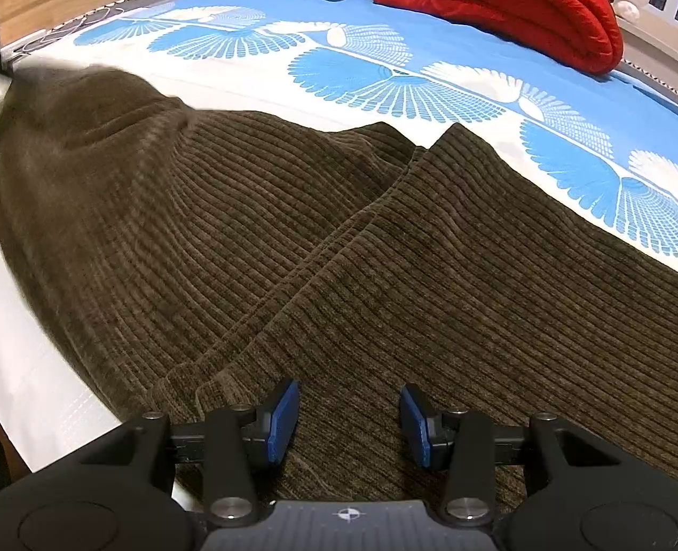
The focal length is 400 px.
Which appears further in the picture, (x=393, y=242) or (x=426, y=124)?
(x=426, y=124)

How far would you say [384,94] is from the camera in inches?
16.16

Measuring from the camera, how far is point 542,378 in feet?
0.49

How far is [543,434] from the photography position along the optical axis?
3.03 inches

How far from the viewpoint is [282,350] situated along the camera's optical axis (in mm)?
151

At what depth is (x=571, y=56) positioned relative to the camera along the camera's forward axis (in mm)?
643

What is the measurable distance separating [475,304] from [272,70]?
0.40m

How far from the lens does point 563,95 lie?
0.51 m

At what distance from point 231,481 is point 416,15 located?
0.91 m

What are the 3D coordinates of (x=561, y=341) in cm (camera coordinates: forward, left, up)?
(15.7, -9.9, -2.8)

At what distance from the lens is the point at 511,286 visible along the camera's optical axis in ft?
0.56

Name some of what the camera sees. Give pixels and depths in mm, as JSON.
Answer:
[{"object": "bed sheet", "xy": [460, 101], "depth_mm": 423}]

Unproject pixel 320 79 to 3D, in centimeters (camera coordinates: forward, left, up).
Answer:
(42.4, 2.3, 22.7)

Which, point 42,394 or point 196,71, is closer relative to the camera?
point 42,394

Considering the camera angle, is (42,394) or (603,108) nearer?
(42,394)

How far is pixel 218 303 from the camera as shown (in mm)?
167

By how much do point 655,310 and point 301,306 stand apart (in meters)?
0.18

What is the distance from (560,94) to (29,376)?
70.9 centimetres
